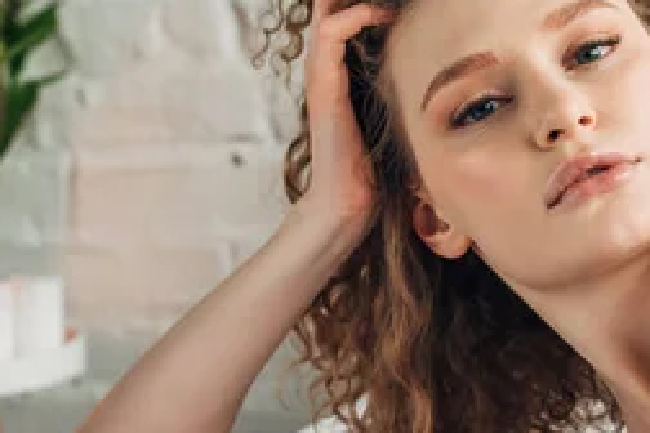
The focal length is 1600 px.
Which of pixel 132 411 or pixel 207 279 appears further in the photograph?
pixel 207 279

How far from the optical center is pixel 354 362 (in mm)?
1539

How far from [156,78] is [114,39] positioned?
0.08m

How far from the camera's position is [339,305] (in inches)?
60.3

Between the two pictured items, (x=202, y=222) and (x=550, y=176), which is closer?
(x=550, y=176)

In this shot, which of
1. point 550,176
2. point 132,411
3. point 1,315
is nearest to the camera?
point 550,176

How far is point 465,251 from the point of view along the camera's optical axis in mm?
1393

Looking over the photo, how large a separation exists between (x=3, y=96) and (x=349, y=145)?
873mm

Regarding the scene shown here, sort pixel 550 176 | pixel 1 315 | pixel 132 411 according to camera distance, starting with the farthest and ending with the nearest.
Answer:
pixel 1 315
pixel 132 411
pixel 550 176

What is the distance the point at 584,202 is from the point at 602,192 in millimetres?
15

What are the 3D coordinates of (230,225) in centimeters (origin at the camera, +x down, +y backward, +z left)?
(1, -230, 13)

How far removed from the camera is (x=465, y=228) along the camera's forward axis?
4.25 ft

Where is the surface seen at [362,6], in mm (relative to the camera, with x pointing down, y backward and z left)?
(-181, -1378, -32)

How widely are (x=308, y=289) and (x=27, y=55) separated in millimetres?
943

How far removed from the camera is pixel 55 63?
233 centimetres

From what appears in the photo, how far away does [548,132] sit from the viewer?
1180 mm

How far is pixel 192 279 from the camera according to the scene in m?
2.32

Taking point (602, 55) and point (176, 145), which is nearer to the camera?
point (602, 55)

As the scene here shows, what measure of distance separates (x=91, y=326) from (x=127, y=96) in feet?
1.11

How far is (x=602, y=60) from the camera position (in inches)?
49.0

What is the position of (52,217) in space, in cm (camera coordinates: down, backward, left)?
(0, -236, 40)

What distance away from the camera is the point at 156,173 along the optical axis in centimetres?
232

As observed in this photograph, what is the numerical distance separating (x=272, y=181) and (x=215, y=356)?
34.0 inches
